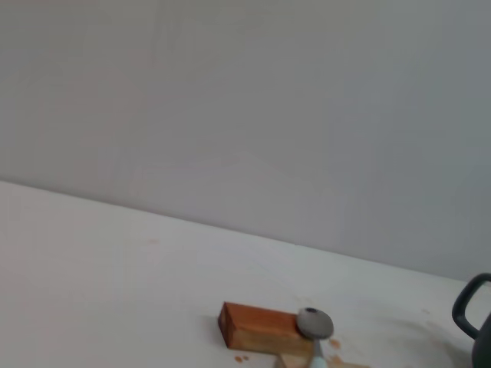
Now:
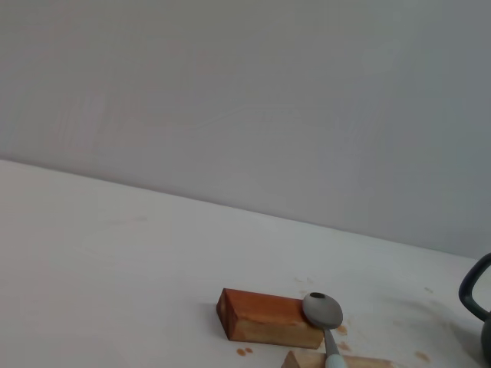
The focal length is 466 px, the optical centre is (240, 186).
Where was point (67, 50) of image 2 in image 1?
[89, 88]
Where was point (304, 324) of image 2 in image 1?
[296, 335]
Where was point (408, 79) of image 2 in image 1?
[403, 111]
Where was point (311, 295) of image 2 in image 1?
[305, 310]
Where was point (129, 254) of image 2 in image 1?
[140, 271]
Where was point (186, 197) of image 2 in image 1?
[195, 221]
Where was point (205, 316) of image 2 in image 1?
[207, 327]
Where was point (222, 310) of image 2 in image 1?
[223, 322]
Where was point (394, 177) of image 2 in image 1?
[394, 203]
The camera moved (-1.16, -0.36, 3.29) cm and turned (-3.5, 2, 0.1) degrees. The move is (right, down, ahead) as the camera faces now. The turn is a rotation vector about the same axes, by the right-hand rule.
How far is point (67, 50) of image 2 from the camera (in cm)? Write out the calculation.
In image 1: (89, 88)
Lens distortion: small
Corrected for the turn = (89, 88) rotated by (3.5, -2, -0.1) degrees = (68, 57)
Parallax in y = 57 - 50 = 7 px, too small to triangulate
Depth by eye ≈ 37.6 cm
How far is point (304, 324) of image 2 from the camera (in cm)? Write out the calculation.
In image 1: (296, 335)
Lens distortion: small
Corrected for the turn = (296, 335) rotated by (3.5, -2, -0.1) degrees = (279, 304)
Parallax in x = 279 - 304 = -25 px
Pixels from centre = 279 - 240 = 39 px
Depth = (focal length · move right - pixels from centre · move ahead) / parallax = (466 · (-1.16) - 39 · 3.29) / (-25) = (-540.56 - 128.31) / (-25) = -668.87 / (-25) = 26.8 cm
